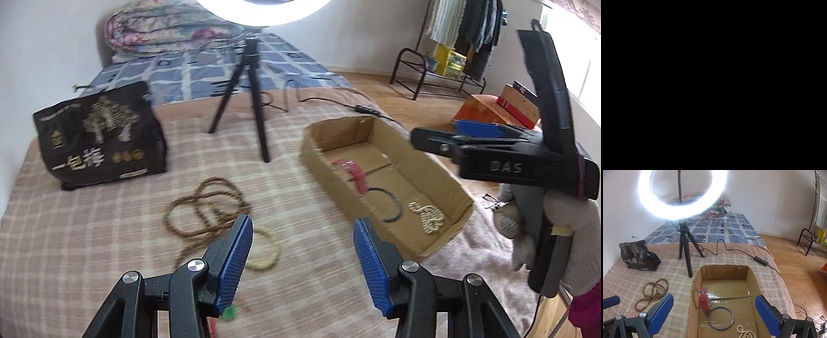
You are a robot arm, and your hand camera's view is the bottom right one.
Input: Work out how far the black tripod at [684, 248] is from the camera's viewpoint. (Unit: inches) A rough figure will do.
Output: ~13in
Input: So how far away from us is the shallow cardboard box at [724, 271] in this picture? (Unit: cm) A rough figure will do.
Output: ~33cm
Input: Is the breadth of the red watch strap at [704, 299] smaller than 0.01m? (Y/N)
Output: N
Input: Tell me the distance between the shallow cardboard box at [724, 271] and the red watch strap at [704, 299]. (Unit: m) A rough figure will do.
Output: ~0.13m
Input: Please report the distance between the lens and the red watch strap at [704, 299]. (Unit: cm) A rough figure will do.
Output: ~23cm
